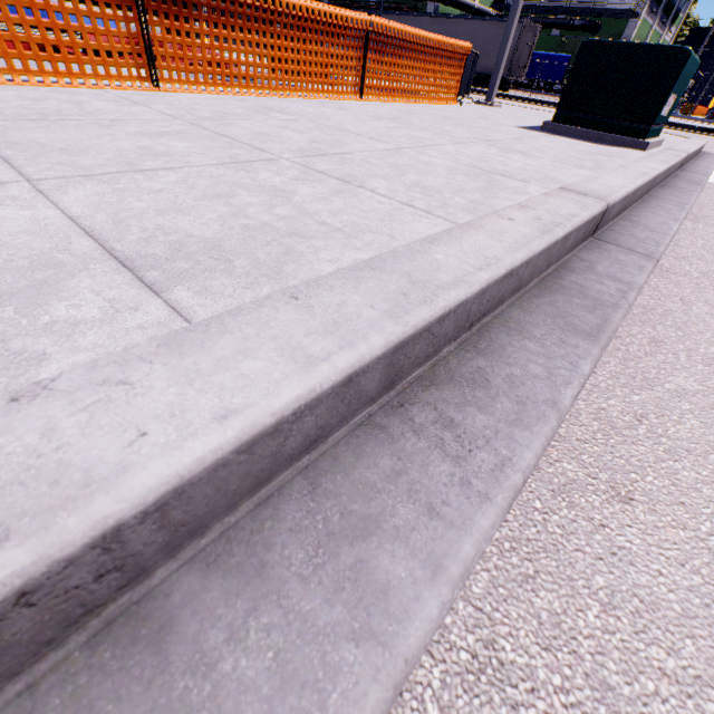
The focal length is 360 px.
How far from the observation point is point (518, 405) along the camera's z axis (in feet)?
3.37

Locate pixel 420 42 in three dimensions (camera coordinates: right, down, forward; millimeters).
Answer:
(1086, -5412, 6152)

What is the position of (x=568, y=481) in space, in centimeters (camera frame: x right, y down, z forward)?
(55, 33, 93)

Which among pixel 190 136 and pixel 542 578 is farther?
pixel 190 136

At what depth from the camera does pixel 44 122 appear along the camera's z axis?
7.13ft

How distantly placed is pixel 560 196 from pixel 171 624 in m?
2.59

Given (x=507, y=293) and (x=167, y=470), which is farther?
(x=507, y=293)

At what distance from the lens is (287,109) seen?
3.93 m

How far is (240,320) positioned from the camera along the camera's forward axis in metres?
0.82

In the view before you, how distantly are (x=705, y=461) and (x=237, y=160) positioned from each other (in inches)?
95.0

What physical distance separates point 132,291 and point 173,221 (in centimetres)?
49

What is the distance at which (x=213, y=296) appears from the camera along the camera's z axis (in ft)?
3.04

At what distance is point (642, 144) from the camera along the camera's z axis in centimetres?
494

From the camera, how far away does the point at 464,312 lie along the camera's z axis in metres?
1.15

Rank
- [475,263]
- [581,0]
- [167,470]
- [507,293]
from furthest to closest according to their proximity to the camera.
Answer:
[581,0] → [507,293] → [475,263] → [167,470]

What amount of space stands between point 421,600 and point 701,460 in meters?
1.00

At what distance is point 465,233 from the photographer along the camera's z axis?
1.45 metres

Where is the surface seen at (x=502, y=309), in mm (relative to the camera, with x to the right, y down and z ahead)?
(591, -193, 1450)

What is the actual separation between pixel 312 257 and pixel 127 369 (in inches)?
26.8

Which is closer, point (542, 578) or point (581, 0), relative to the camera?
point (542, 578)

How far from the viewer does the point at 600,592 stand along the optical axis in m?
0.73

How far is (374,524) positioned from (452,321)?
0.65 m

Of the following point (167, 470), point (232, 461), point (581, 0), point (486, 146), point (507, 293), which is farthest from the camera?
point (581, 0)
